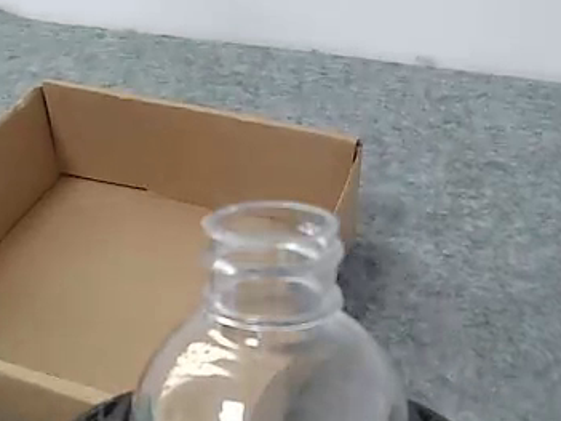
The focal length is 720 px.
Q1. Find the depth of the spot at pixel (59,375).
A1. around 26.7 centimeters

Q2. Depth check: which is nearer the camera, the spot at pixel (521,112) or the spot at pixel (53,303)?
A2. the spot at pixel (53,303)

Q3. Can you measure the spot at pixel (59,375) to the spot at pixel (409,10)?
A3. around 29.4 centimeters

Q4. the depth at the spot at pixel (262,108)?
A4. around 41.4 centimeters

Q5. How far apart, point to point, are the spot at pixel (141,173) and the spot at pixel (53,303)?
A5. around 8.0 centimeters

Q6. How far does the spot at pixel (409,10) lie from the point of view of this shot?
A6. around 43.7 centimeters

